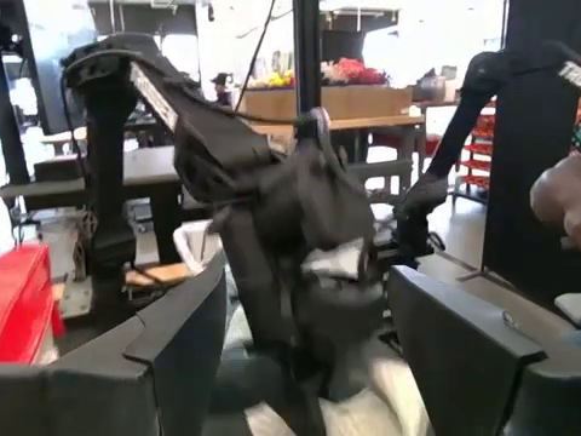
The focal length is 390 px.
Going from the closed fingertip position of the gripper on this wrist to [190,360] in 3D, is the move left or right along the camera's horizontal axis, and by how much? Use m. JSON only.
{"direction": "left", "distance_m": 0.025}

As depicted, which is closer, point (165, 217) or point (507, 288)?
point (165, 217)

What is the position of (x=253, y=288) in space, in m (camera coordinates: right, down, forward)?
(-0.029, 0.055, 0.306)

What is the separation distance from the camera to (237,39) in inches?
194.89

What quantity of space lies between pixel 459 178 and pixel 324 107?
2.20m

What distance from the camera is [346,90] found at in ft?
7.42

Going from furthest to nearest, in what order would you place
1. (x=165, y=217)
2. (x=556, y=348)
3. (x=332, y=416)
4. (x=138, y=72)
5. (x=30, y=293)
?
1. (x=165, y=217)
2. (x=138, y=72)
3. (x=332, y=416)
4. (x=30, y=293)
5. (x=556, y=348)

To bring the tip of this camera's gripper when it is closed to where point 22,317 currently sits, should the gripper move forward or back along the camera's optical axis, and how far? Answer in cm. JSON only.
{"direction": "forward", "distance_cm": 3.3}

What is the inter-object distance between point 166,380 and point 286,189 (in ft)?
0.73

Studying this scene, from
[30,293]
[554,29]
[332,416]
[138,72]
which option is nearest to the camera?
[30,293]

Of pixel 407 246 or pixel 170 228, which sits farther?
pixel 170 228

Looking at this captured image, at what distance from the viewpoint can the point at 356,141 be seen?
249.4 cm

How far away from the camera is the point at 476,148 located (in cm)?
363.1

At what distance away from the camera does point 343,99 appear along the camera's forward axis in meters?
2.26

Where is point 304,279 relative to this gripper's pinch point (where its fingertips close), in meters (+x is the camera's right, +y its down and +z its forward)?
(0.005, 0.027, 0.193)

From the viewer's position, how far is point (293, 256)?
0.30 meters

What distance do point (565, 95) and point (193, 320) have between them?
2.34 metres

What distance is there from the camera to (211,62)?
4.98m

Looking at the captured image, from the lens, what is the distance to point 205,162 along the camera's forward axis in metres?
0.32

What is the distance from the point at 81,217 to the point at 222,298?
1.840 ft

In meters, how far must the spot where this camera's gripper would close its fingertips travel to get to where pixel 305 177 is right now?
0.17

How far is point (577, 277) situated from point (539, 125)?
2.569 feet

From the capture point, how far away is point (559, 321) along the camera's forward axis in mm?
1989

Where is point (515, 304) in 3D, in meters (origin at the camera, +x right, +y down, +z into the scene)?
(1.209, 0.467, 2.148)

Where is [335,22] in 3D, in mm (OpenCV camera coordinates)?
(589, -2568, 5177)

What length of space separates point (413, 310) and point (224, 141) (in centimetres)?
27.2

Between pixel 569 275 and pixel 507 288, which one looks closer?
pixel 569 275
